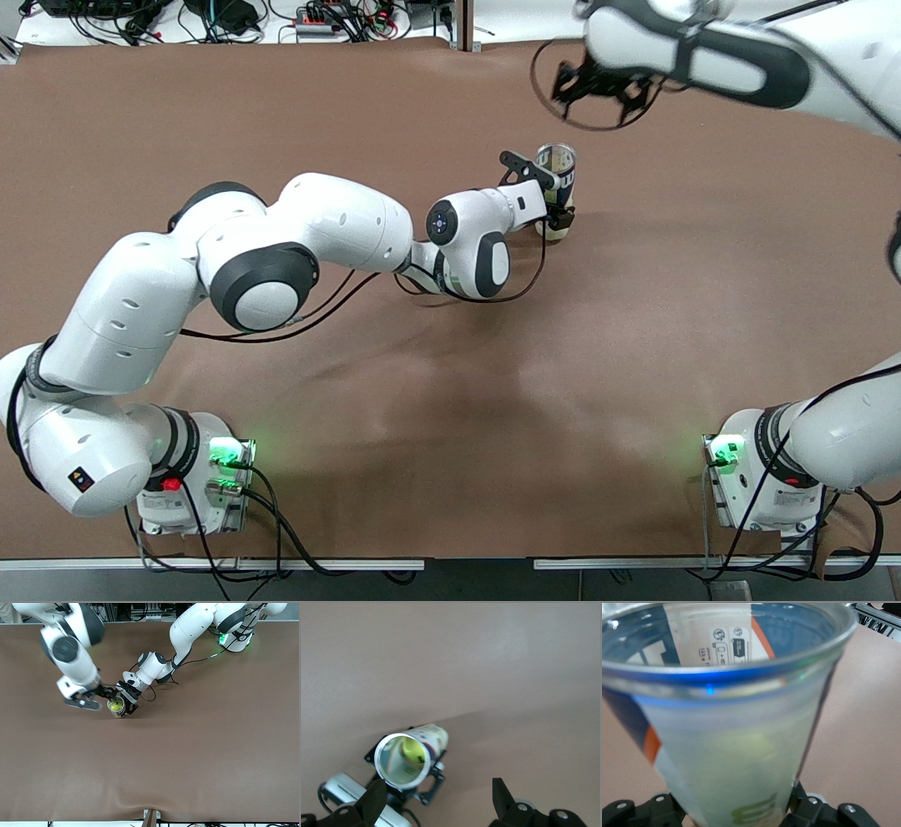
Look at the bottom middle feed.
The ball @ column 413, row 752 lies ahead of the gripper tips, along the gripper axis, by 12.4 cm.
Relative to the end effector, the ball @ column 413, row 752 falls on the left.
